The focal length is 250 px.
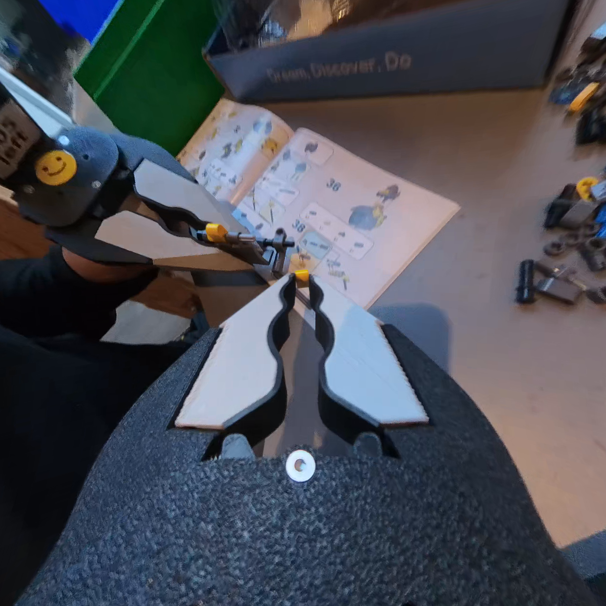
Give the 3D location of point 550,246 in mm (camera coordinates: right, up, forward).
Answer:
(131, 30, 135)

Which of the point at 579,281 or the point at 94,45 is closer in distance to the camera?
the point at 579,281

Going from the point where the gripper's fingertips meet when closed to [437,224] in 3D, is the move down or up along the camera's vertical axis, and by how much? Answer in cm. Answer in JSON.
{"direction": "up", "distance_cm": 3.8}

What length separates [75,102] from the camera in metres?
3.95

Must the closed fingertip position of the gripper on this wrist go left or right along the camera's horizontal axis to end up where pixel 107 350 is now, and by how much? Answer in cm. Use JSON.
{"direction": "left", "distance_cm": 20.9}

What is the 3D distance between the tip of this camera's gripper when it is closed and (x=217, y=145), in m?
0.26

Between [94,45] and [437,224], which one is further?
[94,45]

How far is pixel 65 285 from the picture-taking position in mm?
250

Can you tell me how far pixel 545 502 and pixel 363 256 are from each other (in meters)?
0.16

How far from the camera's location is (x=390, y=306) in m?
0.17

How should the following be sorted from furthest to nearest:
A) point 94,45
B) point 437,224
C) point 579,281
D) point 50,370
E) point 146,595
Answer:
point 94,45 > point 50,370 > point 437,224 > point 579,281 > point 146,595

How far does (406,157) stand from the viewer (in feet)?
0.64

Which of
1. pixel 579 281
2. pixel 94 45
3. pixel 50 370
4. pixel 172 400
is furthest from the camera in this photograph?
pixel 94 45

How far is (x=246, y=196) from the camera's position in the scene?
252 mm

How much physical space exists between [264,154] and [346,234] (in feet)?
0.46

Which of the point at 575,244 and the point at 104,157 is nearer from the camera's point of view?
the point at 575,244

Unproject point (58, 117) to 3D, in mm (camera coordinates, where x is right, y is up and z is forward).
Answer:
(-3361, 2550, 3491)

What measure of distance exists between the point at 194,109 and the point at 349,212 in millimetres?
310

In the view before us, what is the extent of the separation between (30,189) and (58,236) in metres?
0.04

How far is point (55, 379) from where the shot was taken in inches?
8.50

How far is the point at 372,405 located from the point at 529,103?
8.77 inches

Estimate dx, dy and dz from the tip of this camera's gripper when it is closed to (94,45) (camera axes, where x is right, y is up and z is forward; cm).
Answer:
(-31.6, 37.8, 23.4)

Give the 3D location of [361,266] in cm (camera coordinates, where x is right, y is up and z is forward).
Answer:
(4.3, 2.7, 18.5)

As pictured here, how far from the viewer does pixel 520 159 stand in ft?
0.51

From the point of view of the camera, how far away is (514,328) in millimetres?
134

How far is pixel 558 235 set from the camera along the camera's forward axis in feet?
0.45

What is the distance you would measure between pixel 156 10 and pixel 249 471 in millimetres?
435
